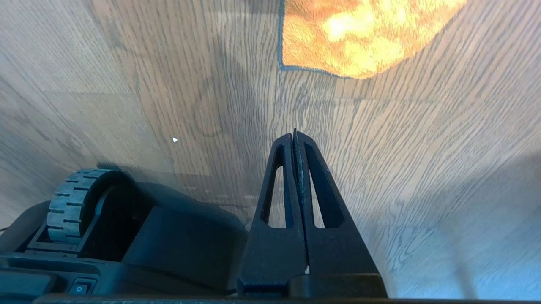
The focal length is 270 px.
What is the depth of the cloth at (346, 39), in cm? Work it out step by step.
Real size ~ 14.0 cm
Opposite edges: (282, 39), (432, 39)
Apparent size = 432 - 282 = 150 px
Depth = focal length * real size / apparent size = 270 * 14.0 / 150 = 25.2 cm
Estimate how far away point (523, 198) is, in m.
0.43
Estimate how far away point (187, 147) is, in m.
0.42
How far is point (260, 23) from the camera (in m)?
0.26
